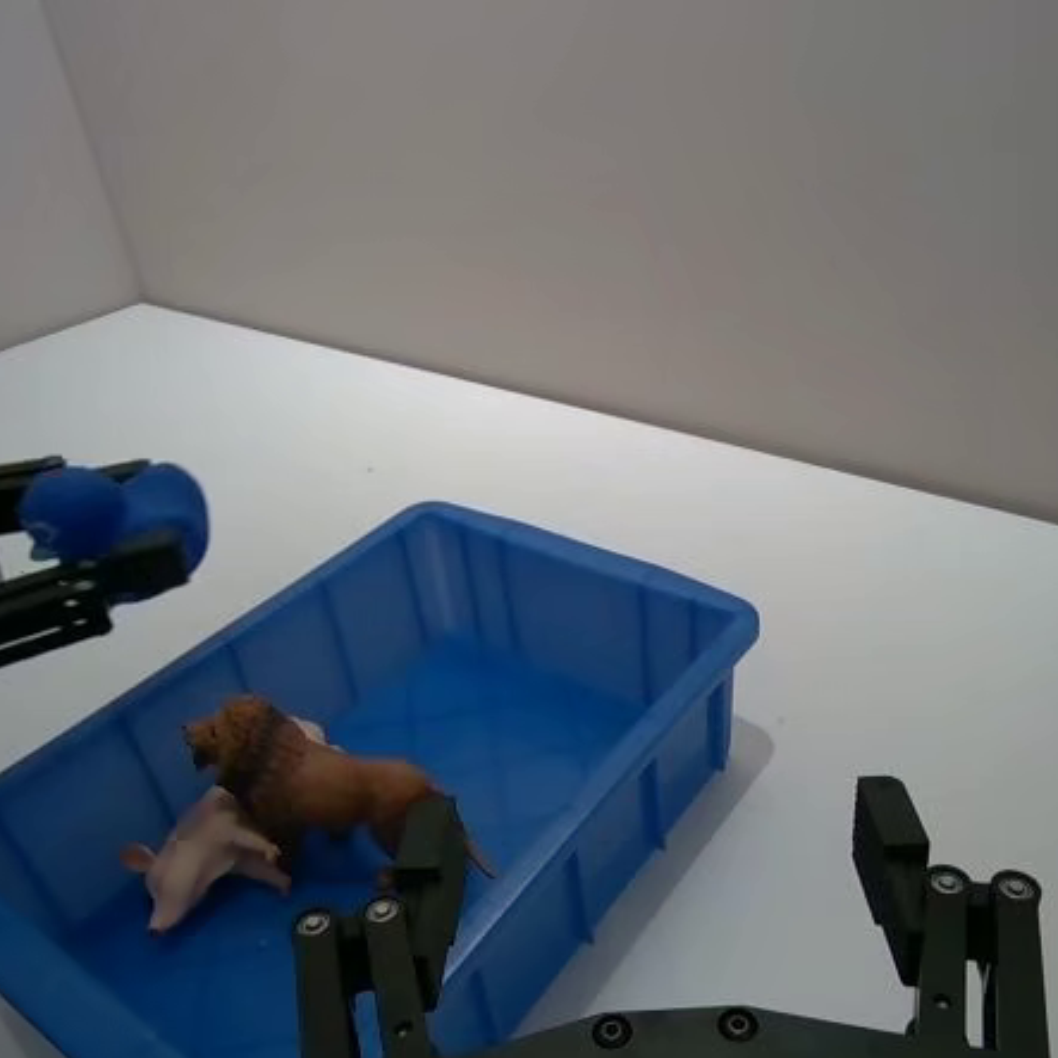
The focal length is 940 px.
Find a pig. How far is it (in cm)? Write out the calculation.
Pixel: (213, 841)
Edges: (147, 880), (260, 835)
Span in the image = sqrt((260 - 147)^2 + (880 - 835)^2) = 122 px
Real span: about 4.0 cm
Distance = focal length * real span / span in the image = 940 * 4.0 / 122 = 30.8 cm
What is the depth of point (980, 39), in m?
0.426
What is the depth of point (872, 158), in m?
0.478
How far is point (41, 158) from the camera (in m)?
0.779
